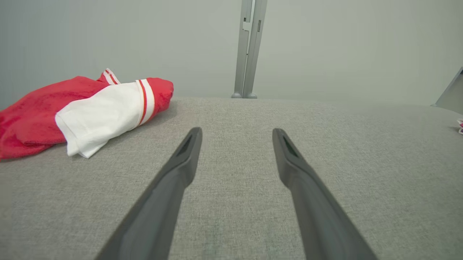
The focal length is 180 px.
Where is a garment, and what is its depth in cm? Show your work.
Position in the image: (97, 117)
Endpoints: (65, 138), (162, 79)
Span in the image = sqrt((162 - 65)**2 + (138 - 79)**2) = 114 px
Actual span ~ 15.7 cm
Distance from the camera = focal length * actual span / span in the image = 180 * 15.7 / 114 = 24.8 cm
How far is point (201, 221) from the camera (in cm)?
16.1
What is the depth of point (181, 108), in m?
0.326
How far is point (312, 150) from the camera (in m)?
0.251
